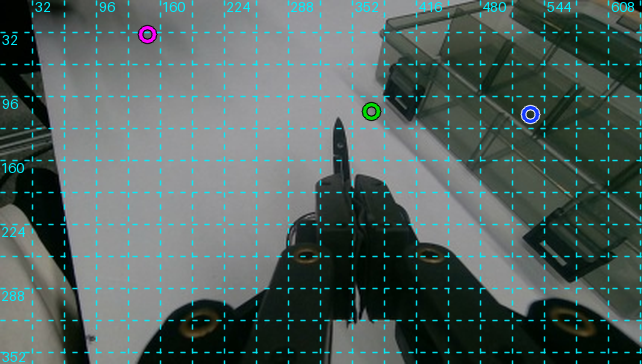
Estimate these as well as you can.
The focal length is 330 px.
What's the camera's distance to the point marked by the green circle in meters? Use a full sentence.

The distance between the lens and the point marked by the green circle is 0.216 meters.

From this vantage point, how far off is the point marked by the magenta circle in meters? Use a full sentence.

The distance from the camera to the point marked by the magenta circle is 0.248 meters.

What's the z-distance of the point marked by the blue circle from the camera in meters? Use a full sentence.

The distance from the camera to the point marked by the blue circle is 0.209 meters.

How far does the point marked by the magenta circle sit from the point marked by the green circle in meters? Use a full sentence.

The Euclidean distance from the point marked by the green circle to the point marked by the magenta circle measures 0.180 meters.

